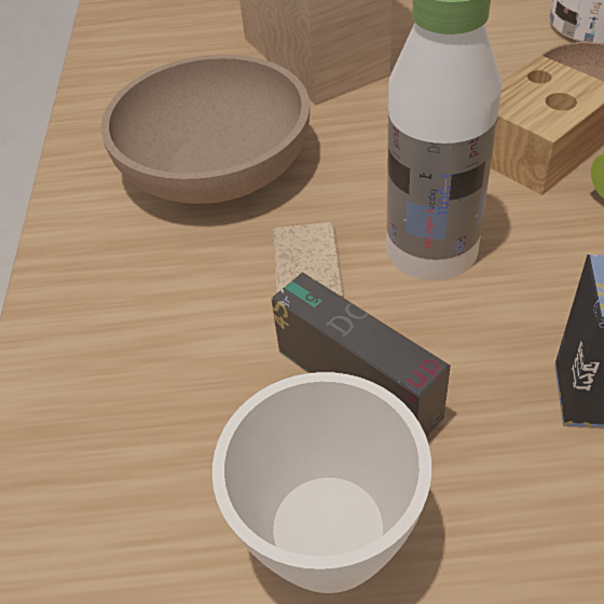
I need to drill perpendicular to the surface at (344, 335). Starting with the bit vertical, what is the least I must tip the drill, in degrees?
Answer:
1°
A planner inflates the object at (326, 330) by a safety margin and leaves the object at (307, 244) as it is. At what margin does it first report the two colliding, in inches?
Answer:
0.5 inches
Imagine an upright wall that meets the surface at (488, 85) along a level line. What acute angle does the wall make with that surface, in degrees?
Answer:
21°
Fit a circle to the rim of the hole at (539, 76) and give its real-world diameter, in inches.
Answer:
0.5 inches
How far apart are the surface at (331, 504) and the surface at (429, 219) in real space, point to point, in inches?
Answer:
5.4 inches
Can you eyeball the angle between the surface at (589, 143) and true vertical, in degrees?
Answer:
0°
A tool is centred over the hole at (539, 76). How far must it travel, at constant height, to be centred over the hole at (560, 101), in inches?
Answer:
1.0 inches
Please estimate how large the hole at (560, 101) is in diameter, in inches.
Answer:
0.7 inches
